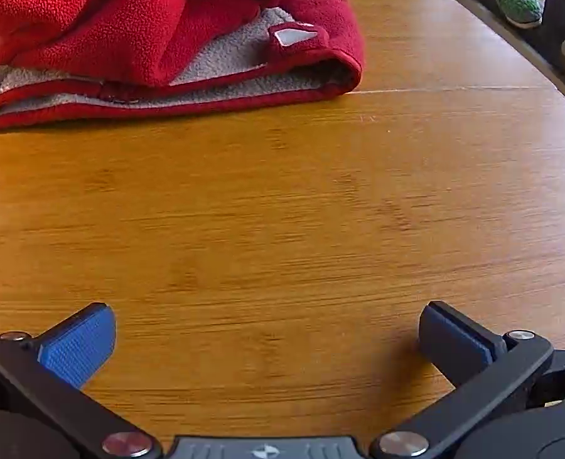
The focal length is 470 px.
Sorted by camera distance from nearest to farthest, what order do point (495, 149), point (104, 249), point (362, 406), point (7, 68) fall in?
point (362, 406) < point (104, 249) < point (495, 149) < point (7, 68)

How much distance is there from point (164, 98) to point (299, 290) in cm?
15.7

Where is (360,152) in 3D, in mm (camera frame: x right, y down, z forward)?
(39, -38, 233)

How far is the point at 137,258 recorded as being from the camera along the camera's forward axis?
0.187 metres

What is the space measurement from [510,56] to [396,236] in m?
0.234

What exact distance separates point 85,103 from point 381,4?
304mm

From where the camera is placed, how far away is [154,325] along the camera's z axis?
6.39 inches

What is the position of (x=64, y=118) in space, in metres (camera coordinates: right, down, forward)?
(-0.132, -0.066, 0.259)

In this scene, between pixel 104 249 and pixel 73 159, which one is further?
pixel 73 159

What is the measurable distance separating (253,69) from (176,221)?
0.111 metres

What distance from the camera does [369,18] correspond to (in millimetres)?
384

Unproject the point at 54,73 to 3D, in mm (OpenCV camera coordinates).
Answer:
(-141, -95, 256)

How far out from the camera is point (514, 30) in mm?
1216

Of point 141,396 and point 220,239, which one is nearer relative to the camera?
point 141,396

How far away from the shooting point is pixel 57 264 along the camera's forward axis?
18.4 cm

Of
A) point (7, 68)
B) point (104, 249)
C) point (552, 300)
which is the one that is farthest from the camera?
point (7, 68)

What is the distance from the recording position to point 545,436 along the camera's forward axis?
0.052m

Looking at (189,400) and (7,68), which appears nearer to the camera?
(189,400)

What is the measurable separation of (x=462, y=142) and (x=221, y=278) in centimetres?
15.0

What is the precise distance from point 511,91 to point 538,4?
1197 millimetres

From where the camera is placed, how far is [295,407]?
0.139m

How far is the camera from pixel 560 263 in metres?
0.173

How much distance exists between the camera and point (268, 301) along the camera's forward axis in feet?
0.554
